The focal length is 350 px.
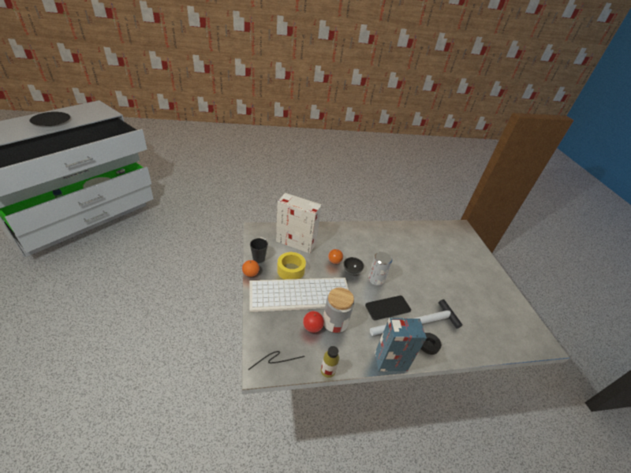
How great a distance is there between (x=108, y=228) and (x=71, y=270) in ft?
1.285

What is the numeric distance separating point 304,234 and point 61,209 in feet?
4.777

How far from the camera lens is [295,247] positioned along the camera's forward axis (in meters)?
1.424

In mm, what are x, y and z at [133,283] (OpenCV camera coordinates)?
(-1042, 269, 1989)

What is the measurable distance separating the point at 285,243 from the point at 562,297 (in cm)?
196.9

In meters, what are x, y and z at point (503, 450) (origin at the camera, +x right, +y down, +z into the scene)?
(0.826, 0.941, 1.525)

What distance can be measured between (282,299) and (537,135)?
5.431ft

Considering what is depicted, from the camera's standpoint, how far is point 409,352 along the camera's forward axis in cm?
99.5

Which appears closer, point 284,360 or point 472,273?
point 284,360

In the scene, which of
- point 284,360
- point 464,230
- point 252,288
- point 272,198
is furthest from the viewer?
point 272,198

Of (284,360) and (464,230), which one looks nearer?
(284,360)

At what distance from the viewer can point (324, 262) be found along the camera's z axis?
4.539ft

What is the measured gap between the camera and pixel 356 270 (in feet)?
4.485

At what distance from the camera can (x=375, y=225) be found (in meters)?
1.599

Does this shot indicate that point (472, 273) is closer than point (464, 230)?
Yes

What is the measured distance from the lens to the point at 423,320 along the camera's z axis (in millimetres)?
1194

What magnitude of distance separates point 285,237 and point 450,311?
0.683m

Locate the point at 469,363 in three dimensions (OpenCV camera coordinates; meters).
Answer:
(0.495, 0.406, 1.114)

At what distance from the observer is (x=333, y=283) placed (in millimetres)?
1284

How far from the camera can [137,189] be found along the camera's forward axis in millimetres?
2233

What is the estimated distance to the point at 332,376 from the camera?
1.028 m

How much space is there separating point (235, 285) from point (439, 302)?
121.7 centimetres

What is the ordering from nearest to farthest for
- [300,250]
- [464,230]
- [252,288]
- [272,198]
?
[252,288], [300,250], [464,230], [272,198]
